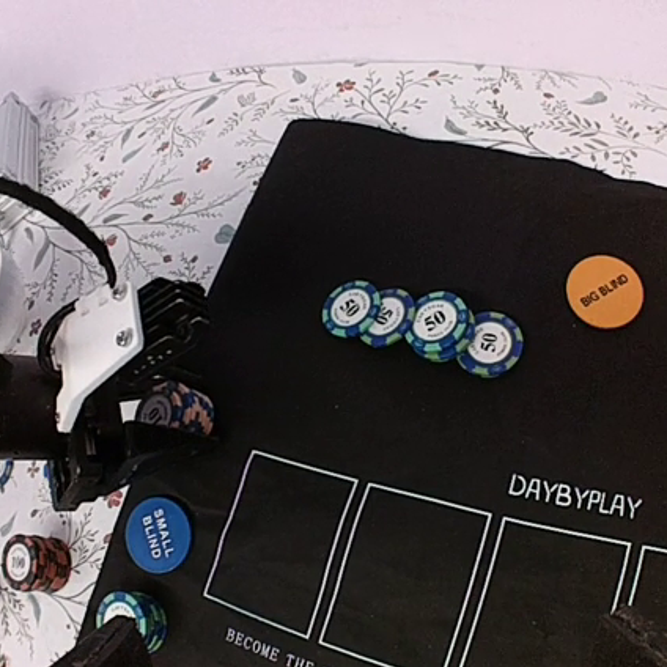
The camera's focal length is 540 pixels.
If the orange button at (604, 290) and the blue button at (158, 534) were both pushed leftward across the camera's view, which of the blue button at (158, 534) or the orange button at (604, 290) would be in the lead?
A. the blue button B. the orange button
A
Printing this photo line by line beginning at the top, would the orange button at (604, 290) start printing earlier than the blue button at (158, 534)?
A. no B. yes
B
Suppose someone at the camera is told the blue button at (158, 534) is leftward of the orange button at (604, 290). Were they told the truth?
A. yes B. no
A
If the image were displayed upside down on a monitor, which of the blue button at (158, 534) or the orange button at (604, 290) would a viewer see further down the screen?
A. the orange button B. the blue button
A
